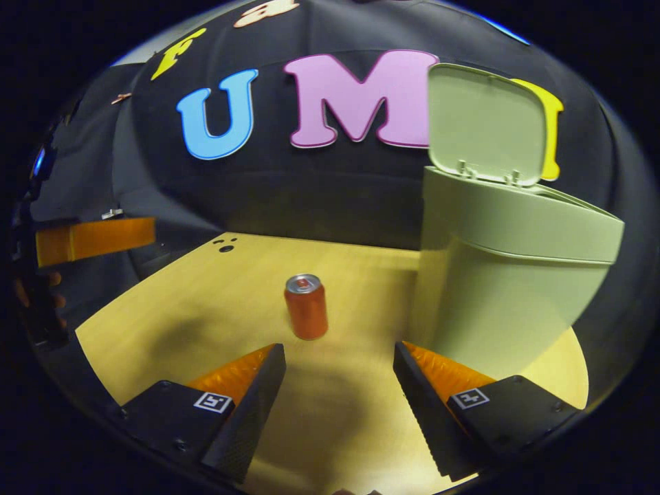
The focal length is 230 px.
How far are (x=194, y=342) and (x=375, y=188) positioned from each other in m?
0.569

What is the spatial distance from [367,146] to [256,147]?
0.306 m

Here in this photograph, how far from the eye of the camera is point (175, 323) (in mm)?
372

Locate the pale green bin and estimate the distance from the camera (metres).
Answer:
(514,288), 0.119 metres

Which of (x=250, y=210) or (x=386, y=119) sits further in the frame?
(x=250, y=210)

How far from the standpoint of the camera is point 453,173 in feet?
0.834

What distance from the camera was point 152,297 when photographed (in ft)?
1.472

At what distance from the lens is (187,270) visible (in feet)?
1.949

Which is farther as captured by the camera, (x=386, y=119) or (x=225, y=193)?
(x=225, y=193)

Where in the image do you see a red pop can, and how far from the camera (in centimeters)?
(306, 306), 32.3 centimeters

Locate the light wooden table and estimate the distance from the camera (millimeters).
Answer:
[205,295], 477 millimeters

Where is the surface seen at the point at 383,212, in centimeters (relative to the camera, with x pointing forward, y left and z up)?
(57.3, -14.4, 10.6)

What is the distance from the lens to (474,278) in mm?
135

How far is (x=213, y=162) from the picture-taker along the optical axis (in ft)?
1.903

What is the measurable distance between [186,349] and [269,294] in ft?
0.795

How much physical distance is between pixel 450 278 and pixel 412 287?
342mm

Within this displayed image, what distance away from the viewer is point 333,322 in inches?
15.60

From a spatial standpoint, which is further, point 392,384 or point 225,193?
point 225,193

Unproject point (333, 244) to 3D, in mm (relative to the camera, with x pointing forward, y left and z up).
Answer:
(718, -12, 11)

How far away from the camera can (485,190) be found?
0.107 metres
